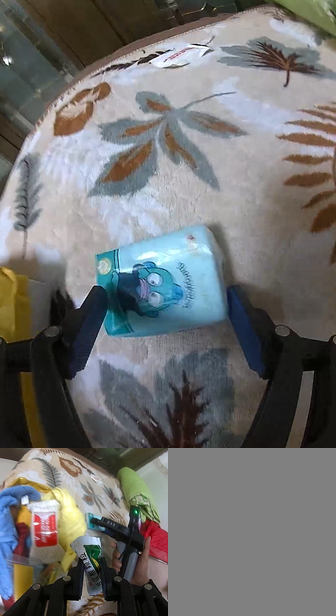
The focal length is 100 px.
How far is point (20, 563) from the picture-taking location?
126mm

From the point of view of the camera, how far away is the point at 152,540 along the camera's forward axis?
47.0 centimetres

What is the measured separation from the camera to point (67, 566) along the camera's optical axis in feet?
0.575

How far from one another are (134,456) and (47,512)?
117.6 cm

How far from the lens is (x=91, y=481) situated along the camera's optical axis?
465 millimetres

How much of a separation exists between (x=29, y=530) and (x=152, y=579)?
614mm

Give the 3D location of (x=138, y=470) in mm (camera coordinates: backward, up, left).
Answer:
(-910, 750, -637)

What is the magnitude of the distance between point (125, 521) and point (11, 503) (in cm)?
51.4

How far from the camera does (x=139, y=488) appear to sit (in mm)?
490

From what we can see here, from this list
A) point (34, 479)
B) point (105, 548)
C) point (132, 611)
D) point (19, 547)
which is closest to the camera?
point (132, 611)

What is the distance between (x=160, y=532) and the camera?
1.604 feet

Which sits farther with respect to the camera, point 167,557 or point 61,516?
point 167,557

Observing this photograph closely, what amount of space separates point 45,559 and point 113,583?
0.422 feet

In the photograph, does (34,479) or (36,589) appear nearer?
(36,589)

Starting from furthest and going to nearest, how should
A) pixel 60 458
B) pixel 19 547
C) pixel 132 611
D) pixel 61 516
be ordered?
pixel 60 458, pixel 61 516, pixel 19 547, pixel 132 611

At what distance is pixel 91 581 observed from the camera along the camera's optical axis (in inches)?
4.19

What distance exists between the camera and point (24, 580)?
0.368ft

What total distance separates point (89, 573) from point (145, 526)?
0.585m

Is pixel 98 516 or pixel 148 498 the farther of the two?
pixel 148 498

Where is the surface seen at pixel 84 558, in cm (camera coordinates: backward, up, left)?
(-10.3, -2.8, -0.1)

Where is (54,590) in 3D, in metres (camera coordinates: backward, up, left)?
(-0.061, -0.042, 0.022)

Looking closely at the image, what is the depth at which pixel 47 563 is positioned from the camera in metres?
0.165

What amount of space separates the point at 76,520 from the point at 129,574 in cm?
17.0
